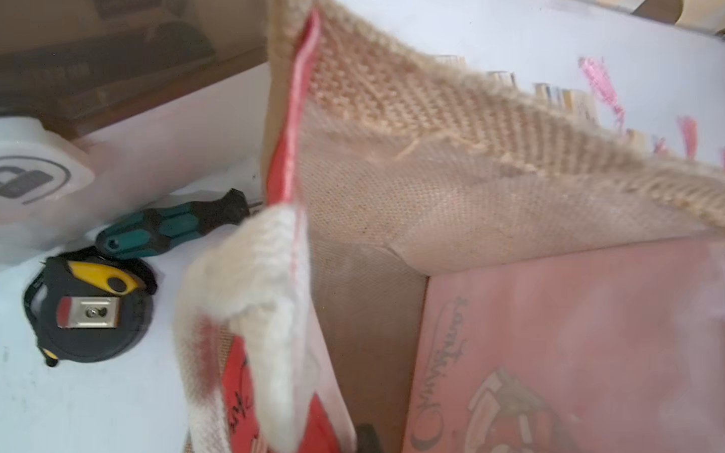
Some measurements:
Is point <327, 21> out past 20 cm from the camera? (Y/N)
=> N
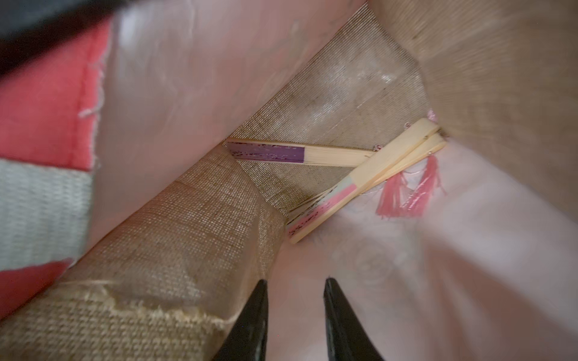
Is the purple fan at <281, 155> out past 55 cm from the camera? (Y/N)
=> N
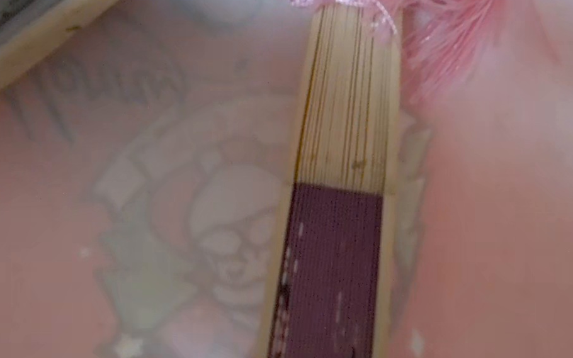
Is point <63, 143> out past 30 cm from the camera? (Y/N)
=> N
